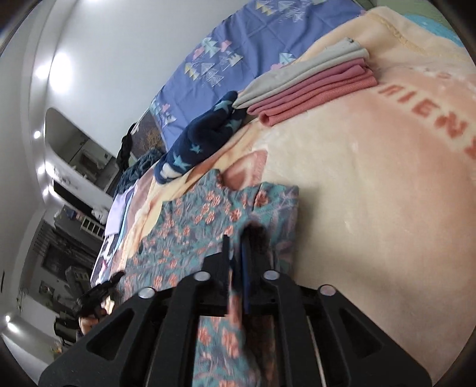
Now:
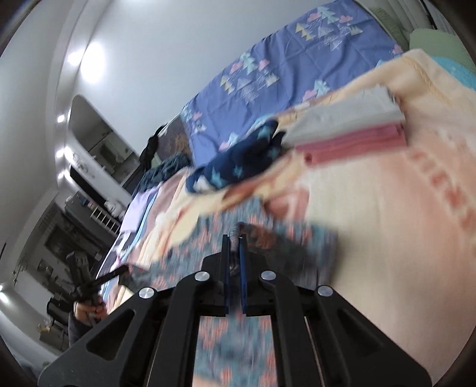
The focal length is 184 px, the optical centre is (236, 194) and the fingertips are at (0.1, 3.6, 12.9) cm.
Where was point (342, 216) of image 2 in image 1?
[306, 170]
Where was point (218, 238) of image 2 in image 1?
[180, 222]
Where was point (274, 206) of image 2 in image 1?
[231, 175]
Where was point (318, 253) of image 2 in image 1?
[274, 218]
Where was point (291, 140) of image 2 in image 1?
[243, 101]
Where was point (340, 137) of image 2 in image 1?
[296, 87]
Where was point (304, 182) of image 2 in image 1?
[261, 144]
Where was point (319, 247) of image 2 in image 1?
[275, 211]
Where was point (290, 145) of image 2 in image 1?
[245, 109]
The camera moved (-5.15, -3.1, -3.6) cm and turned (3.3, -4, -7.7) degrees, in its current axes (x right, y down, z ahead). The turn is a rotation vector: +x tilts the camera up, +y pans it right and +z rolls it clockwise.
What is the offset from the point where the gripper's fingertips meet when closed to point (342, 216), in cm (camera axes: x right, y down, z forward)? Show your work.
Same point in image 1: (306, 170)
Lens distortion: too large to triangulate
Estimated depth: about 20.1 cm
Right of the camera: about 13.4 cm
Down from the camera: about 2.8 cm
From the fingertips = (right, down, depth) - fingertips = (13.4, 2.8, 20.1) - (0.1, 3.6, 12.9) = (13.3, -0.8, 7.2) cm
Between the fingers? no
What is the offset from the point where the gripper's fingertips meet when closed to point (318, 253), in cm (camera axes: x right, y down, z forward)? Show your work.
Same point in image 1: (274, 218)
Lens distortion: too large to triangulate
Estimated depth: about 18.1 cm
Right of the camera: about 9.1 cm
Down from the camera: about 6.5 cm
From the fingertips = (right, down, depth) - fingertips = (9.1, 6.5, 18.1) - (0.1, 3.6, 12.9) = (9.0, 2.9, 5.2) cm
Between the fingers? no
